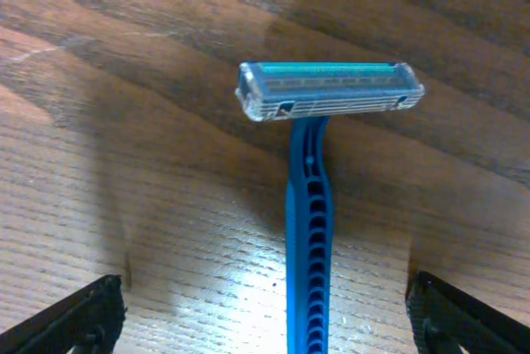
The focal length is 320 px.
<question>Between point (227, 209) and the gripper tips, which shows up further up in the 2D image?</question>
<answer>point (227, 209)</answer>
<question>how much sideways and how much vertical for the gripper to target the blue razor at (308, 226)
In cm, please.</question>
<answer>1.4 cm to the right, 2.4 cm up</answer>
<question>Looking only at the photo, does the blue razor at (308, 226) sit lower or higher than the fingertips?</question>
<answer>higher</answer>
